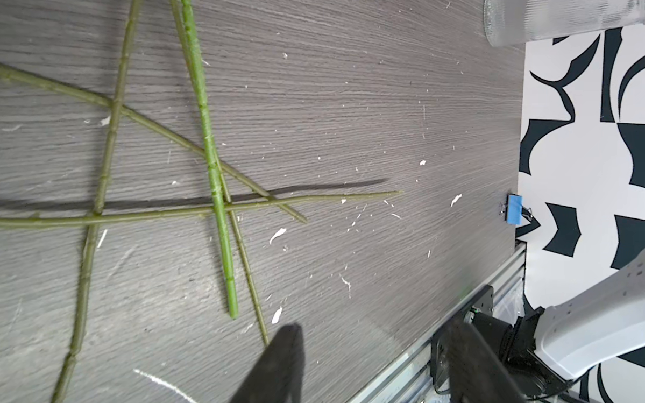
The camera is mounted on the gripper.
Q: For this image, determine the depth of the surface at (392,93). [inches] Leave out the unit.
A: 14.2
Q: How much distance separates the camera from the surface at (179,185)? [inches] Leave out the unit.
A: 9.2
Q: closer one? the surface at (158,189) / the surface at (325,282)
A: surface at (158,189)
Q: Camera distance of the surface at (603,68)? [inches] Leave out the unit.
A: 23.4
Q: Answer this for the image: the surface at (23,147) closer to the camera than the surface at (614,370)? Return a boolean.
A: true
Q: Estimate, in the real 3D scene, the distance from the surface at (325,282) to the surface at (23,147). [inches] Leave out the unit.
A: 9.0
